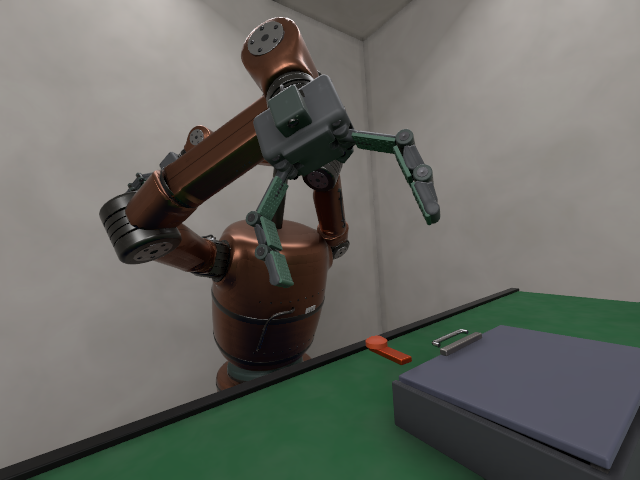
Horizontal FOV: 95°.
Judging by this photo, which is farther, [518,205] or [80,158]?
[518,205]

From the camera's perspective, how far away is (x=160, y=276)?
1650 mm

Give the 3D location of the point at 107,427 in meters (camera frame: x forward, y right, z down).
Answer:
(1.489, -1.071, 0.945)

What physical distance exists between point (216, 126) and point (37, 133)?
0.850 m

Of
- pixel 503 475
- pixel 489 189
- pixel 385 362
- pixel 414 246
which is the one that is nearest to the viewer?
pixel 503 475

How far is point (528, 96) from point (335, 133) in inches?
75.30

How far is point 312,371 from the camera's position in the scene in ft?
1.554

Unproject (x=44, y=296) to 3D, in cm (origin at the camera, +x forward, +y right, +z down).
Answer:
(137.0, -127.8, 26.2)

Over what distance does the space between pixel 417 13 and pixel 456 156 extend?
113.9cm

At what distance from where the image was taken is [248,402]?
395mm

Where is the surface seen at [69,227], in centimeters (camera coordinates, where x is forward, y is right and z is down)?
(143.1, -121.3, -6.1)

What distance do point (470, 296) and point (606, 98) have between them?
4.109ft

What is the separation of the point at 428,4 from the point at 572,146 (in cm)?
143.9

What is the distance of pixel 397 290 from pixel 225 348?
178.5cm

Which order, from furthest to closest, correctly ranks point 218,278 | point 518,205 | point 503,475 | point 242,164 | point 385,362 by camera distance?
1. point 518,205
2. point 218,278
3. point 385,362
4. point 242,164
5. point 503,475

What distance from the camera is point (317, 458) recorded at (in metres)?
0.286

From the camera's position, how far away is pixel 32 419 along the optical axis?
1.333 metres

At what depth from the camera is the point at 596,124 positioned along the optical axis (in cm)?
143.3

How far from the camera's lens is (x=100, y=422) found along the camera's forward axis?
1473 millimetres

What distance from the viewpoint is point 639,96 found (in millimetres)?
1314

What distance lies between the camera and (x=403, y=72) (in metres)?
2.314

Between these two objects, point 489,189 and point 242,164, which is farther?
point 489,189

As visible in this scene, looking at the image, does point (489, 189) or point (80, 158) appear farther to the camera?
point (489, 189)
